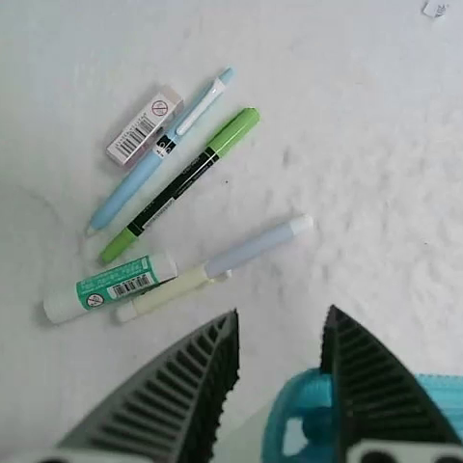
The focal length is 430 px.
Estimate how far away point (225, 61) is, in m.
0.304
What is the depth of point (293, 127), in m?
0.305
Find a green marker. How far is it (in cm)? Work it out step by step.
Position in the image: (184, 184)
Opposite edges: (103, 262), (255, 109)
Apparent span = √((255 - 103)² + (262 - 109)²) = 216 px
Real span ≈ 14.3 cm
Depth = focal length · real span / apparent span = 430 · 14.3 / 216 = 28.5 cm
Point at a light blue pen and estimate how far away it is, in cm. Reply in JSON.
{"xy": [159, 149], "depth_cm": 28.9}
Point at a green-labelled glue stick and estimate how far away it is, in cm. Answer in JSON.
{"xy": [111, 287], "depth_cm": 27.1}
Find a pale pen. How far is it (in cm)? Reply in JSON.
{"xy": [217, 265], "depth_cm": 29.1}
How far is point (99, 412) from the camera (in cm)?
8.9
